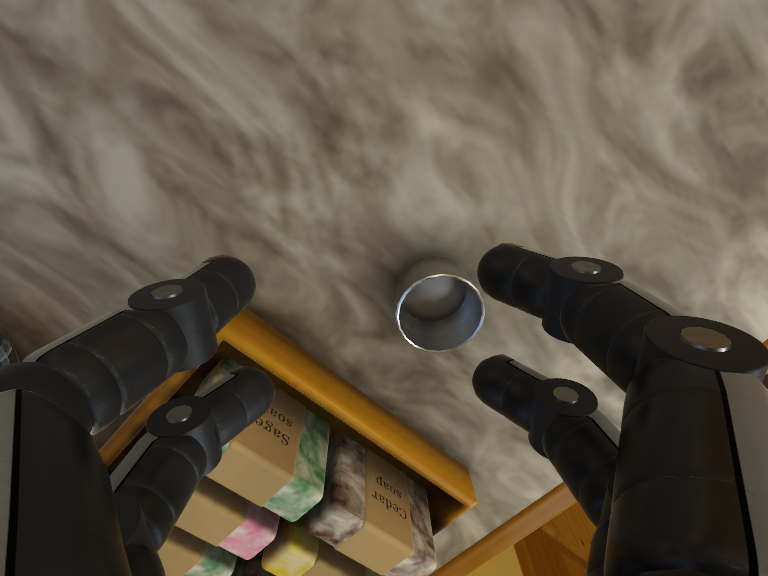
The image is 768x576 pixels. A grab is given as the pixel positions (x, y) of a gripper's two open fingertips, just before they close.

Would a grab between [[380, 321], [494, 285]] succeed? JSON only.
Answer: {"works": true}

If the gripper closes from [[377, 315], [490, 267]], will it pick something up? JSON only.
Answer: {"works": true}

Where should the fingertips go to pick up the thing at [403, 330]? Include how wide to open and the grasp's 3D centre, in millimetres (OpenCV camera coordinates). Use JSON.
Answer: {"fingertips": [[376, 313], [493, 277]], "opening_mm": 68, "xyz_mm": [28, 4, 253]}

